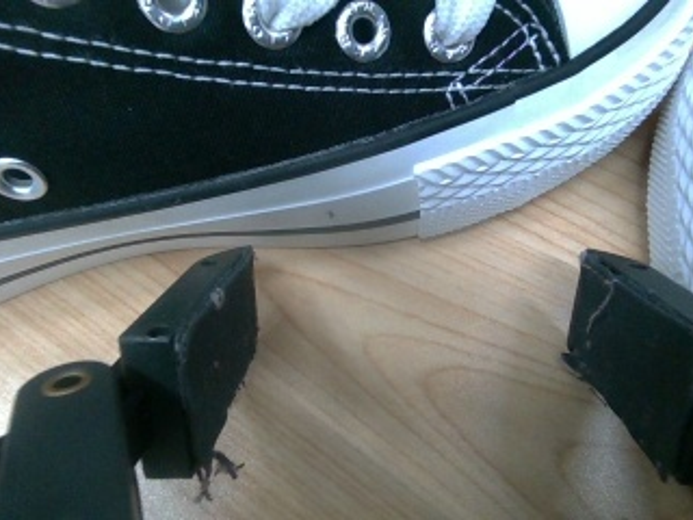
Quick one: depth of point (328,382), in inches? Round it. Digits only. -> 4
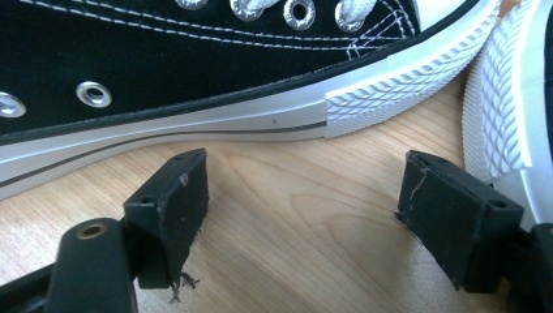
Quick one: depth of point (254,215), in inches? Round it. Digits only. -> 4
